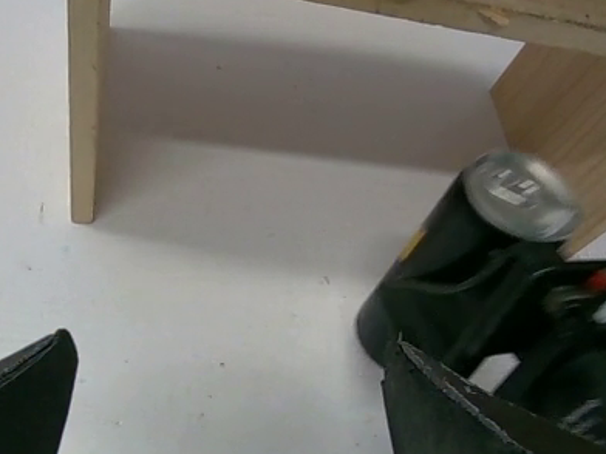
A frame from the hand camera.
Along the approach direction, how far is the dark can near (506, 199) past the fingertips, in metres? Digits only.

0.120

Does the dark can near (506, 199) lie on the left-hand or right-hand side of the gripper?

right

